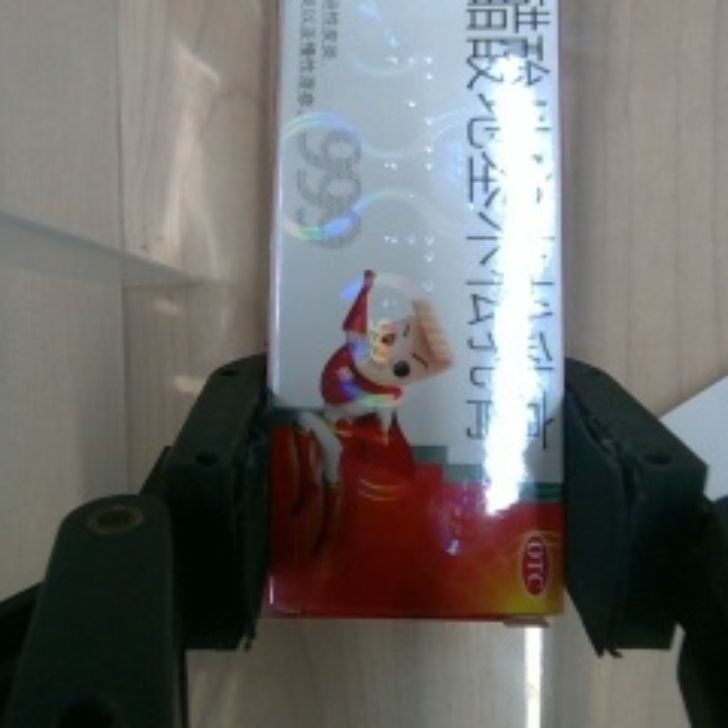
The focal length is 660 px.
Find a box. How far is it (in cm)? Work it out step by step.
Pixel: (417, 259)
Edge pixels: (271, 309), (559, 309)
Size in pixels = 559 - 271 = 288 px
Real size ≈ 3.9 cm
Depth = focal length · real size / size in pixels = 660 · 3.9 / 288 = 8.9 cm
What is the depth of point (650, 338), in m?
0.13
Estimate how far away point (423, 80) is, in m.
0.09
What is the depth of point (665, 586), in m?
0.07
